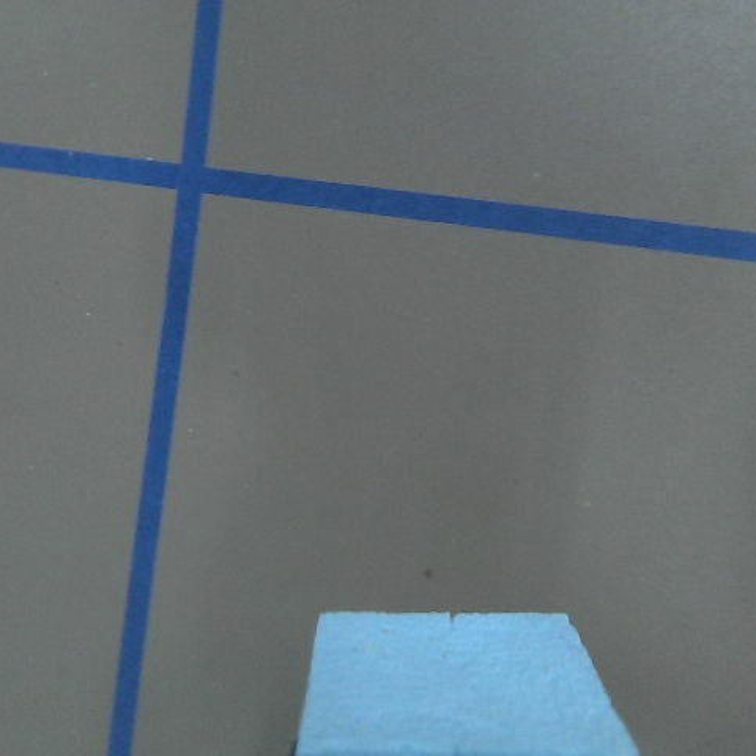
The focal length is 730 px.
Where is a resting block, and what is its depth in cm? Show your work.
Pixel: (400, 684)
Edges: (309, 684), (600, 684)
Size in pixels = 600 - 309 = 291 px
Real size ≈ 5.2 cm
Distance = focal length * real size / size in pixels = 730 * 5.2 / 291 = 13.0 cm
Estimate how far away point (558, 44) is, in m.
0.262
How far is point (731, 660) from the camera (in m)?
0.261
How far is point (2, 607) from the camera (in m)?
0.301
